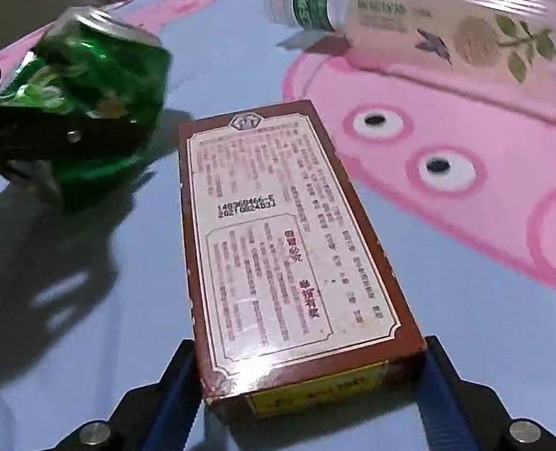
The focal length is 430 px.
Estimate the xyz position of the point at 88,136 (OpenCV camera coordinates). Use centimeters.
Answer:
(-8.3, -3.9, 17.2)

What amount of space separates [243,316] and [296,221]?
0.116 feet

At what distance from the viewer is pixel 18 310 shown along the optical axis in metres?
0.170

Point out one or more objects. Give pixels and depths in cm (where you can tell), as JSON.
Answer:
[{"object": "clear plastic bottle", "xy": [435, 12]}, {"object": "brown carton", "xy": [282, 249], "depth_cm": 12.5}]

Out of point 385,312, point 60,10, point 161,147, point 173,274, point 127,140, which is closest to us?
point 385,312

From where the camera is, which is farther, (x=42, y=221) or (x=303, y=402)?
(x=42, y=221)

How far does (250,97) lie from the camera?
243 mm

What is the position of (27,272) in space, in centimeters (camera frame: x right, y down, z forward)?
(-12.4, 2.2, 18.6)

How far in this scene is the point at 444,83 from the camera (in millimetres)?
213

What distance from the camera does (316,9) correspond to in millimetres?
244

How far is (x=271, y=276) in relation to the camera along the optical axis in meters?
0.120

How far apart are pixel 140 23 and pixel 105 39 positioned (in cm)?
28.4

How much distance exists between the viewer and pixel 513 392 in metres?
0.105

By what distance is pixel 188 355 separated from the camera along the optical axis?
110mm

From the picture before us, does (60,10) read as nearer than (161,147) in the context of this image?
No

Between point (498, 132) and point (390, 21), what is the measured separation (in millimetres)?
83

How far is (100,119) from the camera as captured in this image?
181 mm

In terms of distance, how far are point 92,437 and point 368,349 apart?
2.69 inches
